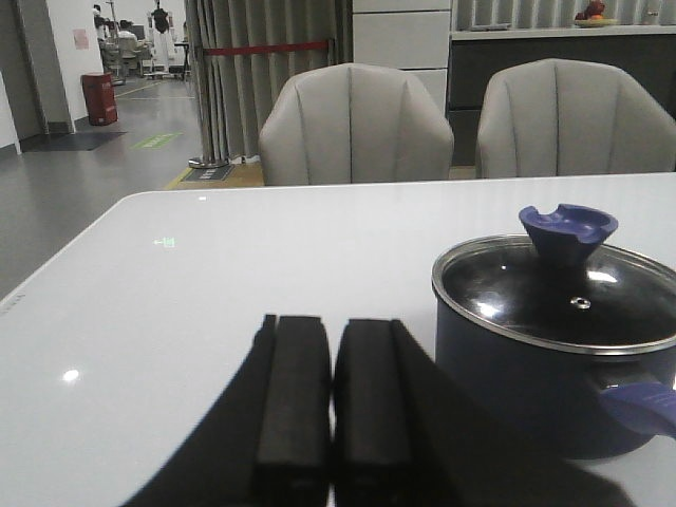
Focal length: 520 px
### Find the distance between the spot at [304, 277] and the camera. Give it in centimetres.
~58.0cm

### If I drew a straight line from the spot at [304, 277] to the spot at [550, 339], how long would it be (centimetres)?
~32.4cm

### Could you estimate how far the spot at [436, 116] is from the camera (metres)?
~1.274m

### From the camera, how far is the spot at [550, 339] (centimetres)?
~29.8cm

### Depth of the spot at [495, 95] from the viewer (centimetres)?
~128.1cm

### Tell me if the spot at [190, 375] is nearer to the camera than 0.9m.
yes

